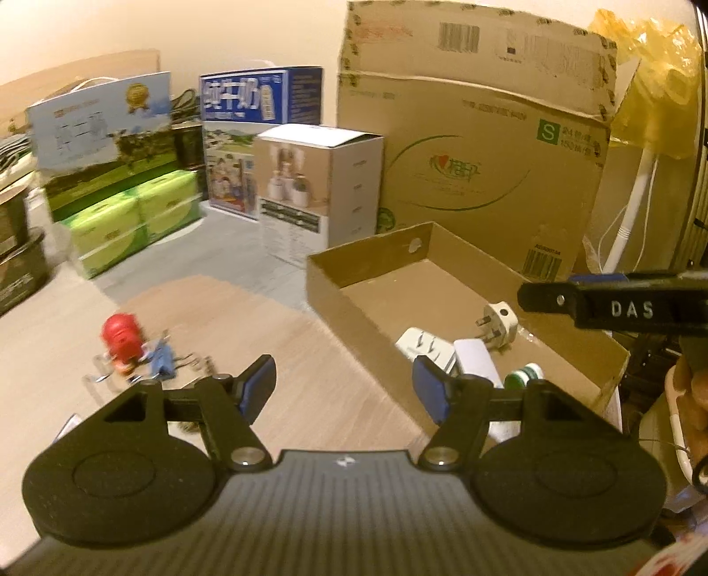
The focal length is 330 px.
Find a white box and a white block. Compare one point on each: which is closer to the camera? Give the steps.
White box: at (319, 191), depth ~ 38.7 cm
White block: at (476, 359), depth ~ 31.1 cm
Compare the depths: 31.1 < 38.7
Closer to the camera: white block
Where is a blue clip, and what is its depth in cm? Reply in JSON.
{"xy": [162, 359], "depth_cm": 28.2}
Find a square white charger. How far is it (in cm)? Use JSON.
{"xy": [421, 344], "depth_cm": 31.0}
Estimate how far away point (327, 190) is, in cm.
38.0
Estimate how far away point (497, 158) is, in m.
0.380
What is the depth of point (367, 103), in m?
0.434
